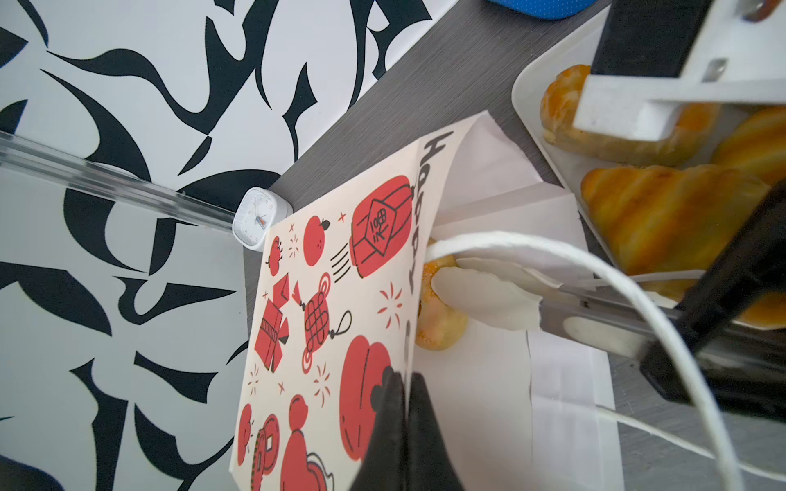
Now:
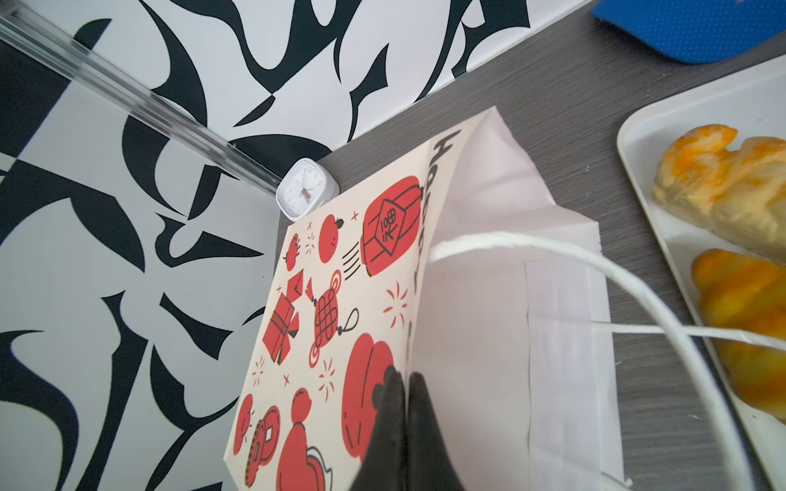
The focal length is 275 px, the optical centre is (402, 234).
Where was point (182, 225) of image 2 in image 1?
[144, 281]
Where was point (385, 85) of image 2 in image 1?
[314, 101]
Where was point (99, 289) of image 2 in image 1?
[65, 362]
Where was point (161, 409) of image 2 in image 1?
[155, 464]
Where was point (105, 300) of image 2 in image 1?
[74, 372]
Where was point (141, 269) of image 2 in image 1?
[108, 333]
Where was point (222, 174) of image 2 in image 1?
[178, 224]
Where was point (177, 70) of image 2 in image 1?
[107, 134]
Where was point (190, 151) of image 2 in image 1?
[140, 208]
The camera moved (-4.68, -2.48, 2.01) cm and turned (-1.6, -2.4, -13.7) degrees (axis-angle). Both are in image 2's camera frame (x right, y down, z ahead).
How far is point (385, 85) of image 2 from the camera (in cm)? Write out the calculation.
Match in image 1: (314, 101)
Lens distortion: small, but non-square pixels can throw off triangulation
Depth ≈ 45.0 cm
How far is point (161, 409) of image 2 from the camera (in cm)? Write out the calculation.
Match in image 1: (155, 464)
Lens distortion: small, but non-square pixels can throw off triangulation
Depth ≈ 35.0 cm
